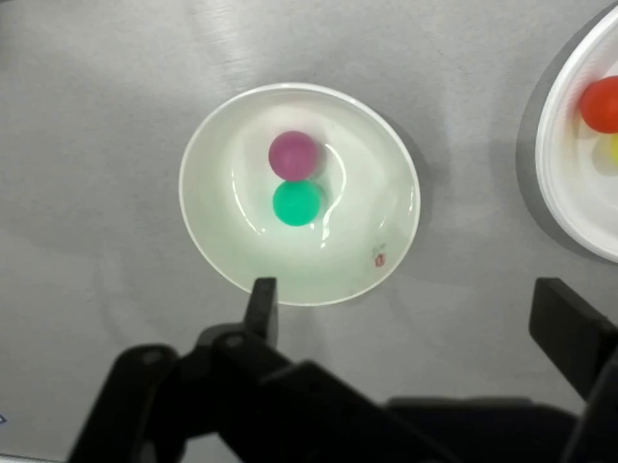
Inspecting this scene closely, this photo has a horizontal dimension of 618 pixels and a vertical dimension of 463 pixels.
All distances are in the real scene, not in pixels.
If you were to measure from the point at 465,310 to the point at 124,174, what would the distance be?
13.67 inches

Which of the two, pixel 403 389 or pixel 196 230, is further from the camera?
pixel 403 389

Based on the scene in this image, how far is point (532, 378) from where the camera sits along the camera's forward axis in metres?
0.48

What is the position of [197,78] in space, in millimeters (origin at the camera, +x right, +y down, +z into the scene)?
(-91, -126, 387)

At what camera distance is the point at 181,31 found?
0.37 metres

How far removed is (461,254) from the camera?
1.406 feet

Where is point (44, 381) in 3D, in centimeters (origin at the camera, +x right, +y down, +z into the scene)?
(-32.8, 18.6, 58.7)

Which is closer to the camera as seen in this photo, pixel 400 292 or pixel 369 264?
pixel 369 264

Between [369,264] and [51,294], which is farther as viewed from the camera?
[51,294]

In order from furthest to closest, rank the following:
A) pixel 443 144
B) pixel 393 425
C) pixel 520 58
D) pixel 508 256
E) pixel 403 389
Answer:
pixel 403 389 → pixel 508 256 → pixel 443 144 → pixel 520 58 → pixel 393 425

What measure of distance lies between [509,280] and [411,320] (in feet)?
0.33

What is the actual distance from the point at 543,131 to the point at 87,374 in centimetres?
55.2

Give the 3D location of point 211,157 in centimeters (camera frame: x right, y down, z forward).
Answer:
(-7.5, -5.7, 36.3)

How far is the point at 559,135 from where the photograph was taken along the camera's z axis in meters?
0.35

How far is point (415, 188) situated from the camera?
325mm

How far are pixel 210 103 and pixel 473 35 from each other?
21.2cm

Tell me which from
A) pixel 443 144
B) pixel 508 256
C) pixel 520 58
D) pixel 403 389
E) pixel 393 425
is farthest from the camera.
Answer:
pixel 403 389

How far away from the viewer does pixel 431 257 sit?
17.10 inches

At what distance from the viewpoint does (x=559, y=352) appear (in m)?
0.14

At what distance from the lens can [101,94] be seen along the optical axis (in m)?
0.41

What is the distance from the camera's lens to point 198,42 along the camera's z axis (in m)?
0.37

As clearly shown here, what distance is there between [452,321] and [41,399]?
1.700 ft

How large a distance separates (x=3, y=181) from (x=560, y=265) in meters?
0.53
